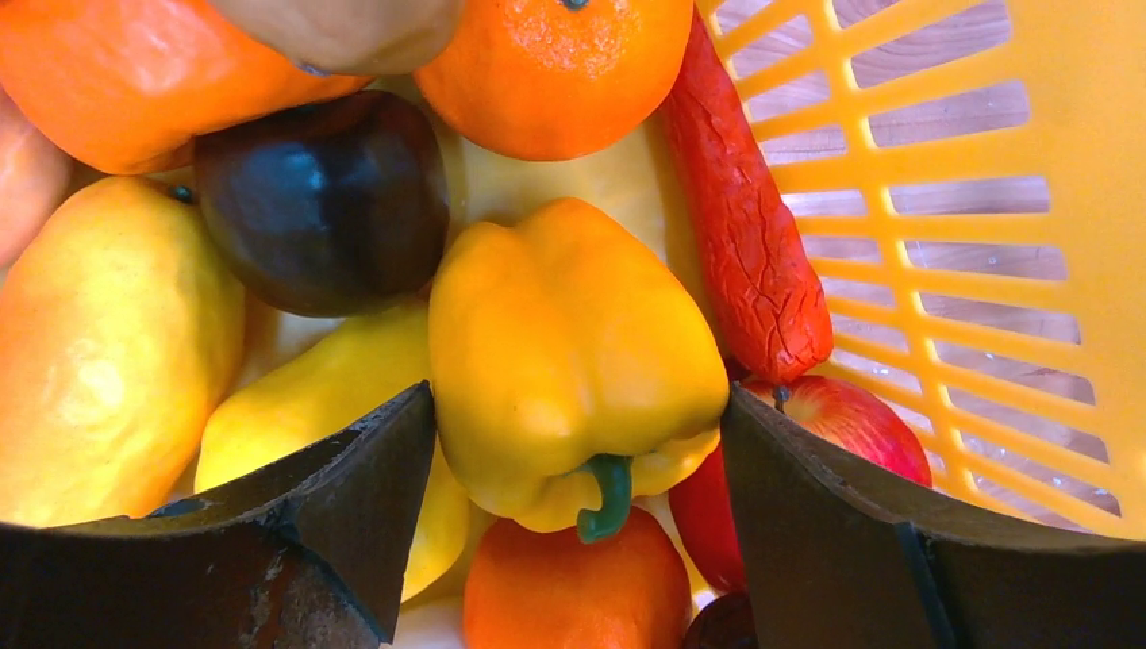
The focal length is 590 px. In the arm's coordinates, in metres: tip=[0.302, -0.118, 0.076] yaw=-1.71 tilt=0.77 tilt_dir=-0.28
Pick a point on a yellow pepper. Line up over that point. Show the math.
Yellow pepper: at (568, 338)
Going straight down, the gripper lands at: (578, 398)
Offset right in the picture: about -0.005 m
Offset up in the picture: about 0.020 m
Picture right, in the arm's axes = (cos(yaw), sin(yaw)) = (cos(-1.71), sin(-1.71)) = (-0.139, -0.990)
Picture up, in the arm's axes = (-sin(yaw), cos(yaw)) = (0.990, -0.139)
Move = offset right * picture right + offset up * picture up = -0.005 * (-0.139, -0.990) + 0.020 * (0.990, -0.139) = (0.020, 0.002) m
New position = tip + move = (0.302, -0.118) + (0.020, 0.002) = (0.322, -0.116) m
Length of the move = sqrt(0.020^2 + 0.002^2) = 0.02010 m
Already lined up (within 0.02 m)? 0.02010 >= 0.02, so no
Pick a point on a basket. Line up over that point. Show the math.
Basket: at (946, 203)
Going straight down, the gripper lands at: (578, 398)
Offset right in the picture: about 0.082 m
Offset up in the picture: about 0.050 m
Picture right, in the arm's axes = (cos(yaw), sin(yaw)) = (cos(-1.71), sin(-1.71)) = (-0.139, -0.990)
Picture up, in the arm's axes = (-sin(yaw), cos(yaw)) = (0.990, -0.139)
Move = offset right * picture right + offset up * picture up = 0.082 * (-0.139, -0.990) + 0.050 * (0.990, -0.139) = (0.038, -0.088) m
New position = tip + move = (0.302, -0.118) + (0.038, -0.088) = (0.340, -0.206) m
Length of the move = sqrt(0.038^2 + (-0.088)^2) = 0.096 m
Already lined up (within 0.02 m)? 0.096 >= 0.02, so no
